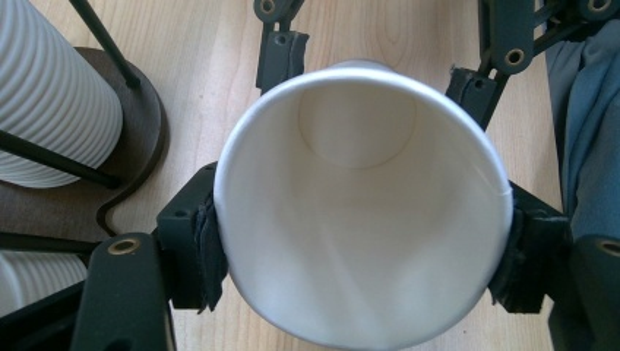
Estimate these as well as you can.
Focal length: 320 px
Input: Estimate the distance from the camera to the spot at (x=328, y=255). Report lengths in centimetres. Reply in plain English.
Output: Approximately 10.5 cm.
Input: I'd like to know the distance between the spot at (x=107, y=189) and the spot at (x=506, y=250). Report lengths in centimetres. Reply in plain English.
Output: I get 19.5 cm.
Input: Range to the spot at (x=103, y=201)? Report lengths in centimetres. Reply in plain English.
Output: 17.9 cm from the camera.
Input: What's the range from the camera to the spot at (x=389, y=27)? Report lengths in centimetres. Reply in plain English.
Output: The spot at (x=389, y=27) sits about 24.4 cm away.
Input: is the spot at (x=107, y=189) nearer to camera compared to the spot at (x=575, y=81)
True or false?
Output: true
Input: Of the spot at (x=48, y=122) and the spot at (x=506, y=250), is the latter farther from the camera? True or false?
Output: false
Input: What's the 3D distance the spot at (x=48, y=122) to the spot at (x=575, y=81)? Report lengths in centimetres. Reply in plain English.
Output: They're about 34.0 cm apart.
